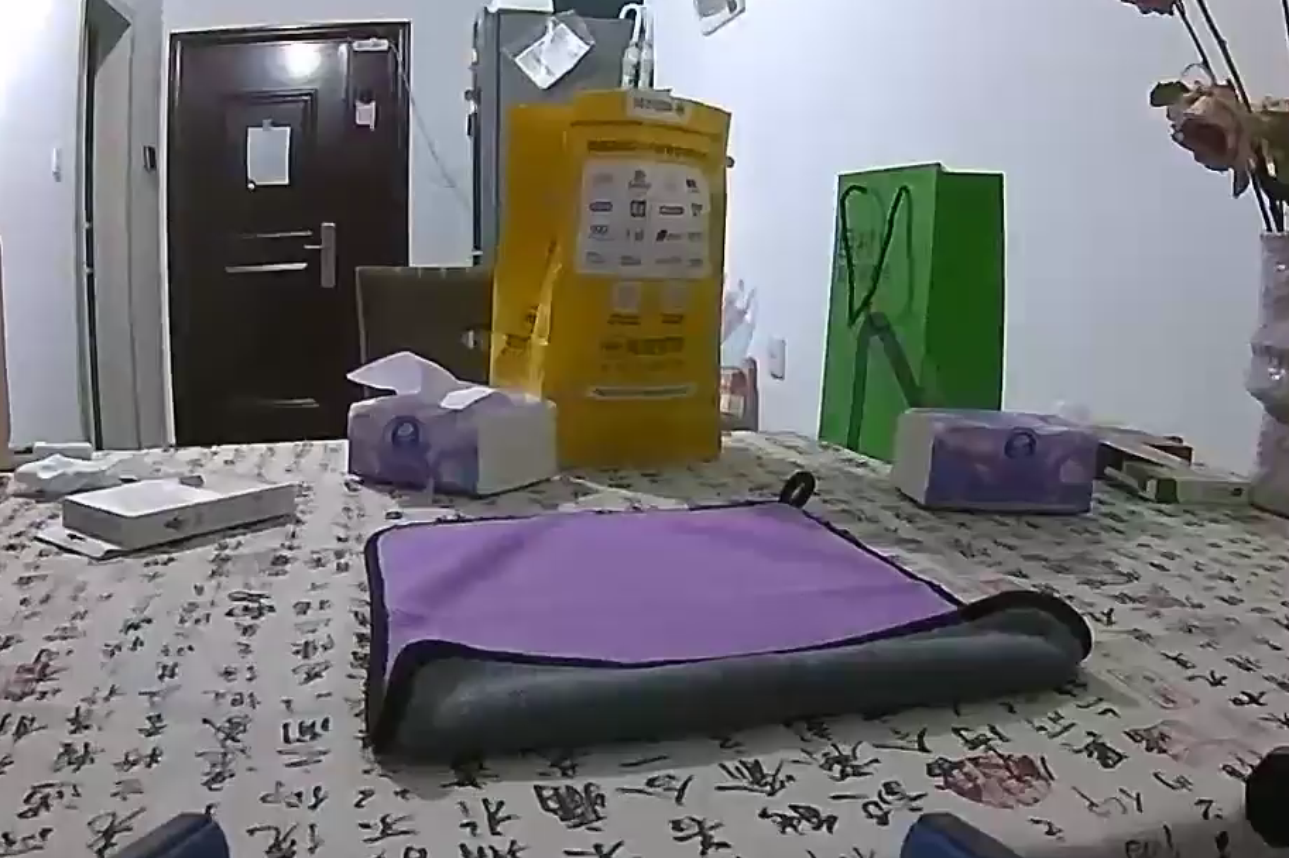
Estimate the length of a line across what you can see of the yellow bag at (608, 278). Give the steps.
True size ≈ 19.2 cm
Opposite edges: (494, 275), (721, 282)
Size in the image = √((721 - 494)² + (282 - 275)²) = 227 px
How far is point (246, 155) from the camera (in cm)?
453.8
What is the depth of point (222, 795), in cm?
32.0
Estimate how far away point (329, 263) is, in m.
4.670
